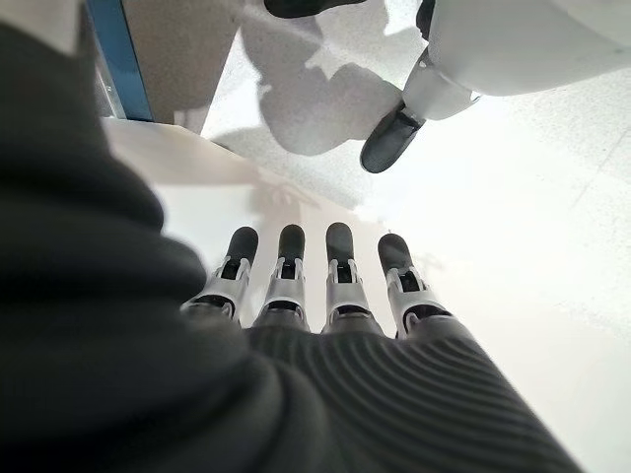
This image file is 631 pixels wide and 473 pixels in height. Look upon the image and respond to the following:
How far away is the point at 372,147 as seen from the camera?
0.520 meters

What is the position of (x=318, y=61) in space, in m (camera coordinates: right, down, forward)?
(0.052, -0.314, 0.528)

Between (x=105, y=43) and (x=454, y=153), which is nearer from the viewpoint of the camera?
(x=105, y=43)

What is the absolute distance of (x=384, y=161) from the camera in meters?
0.524

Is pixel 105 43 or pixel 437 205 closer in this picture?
pixel 105 43

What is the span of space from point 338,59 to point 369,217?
287 millimetres

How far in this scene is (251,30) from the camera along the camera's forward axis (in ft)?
1.749

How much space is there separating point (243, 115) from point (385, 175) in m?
0.294

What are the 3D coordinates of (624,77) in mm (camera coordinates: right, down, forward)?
(546, -261, 458)

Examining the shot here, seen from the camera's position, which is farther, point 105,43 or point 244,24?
point 244,24

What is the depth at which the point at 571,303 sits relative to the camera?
1.785ft

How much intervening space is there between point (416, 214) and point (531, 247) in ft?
0.698

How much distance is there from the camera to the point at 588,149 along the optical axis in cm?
49.1

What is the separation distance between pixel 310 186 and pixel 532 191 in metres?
0.393

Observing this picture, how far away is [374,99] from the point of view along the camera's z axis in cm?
52.8

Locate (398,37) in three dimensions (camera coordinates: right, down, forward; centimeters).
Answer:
(18.3, -33.6, 49.8)

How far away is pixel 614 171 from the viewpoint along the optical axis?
49.1 cm

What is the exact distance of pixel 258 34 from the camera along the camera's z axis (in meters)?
0.533

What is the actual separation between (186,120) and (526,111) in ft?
2.003

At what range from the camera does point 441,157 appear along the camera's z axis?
0.532 metres

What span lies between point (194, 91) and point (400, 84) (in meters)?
0.382
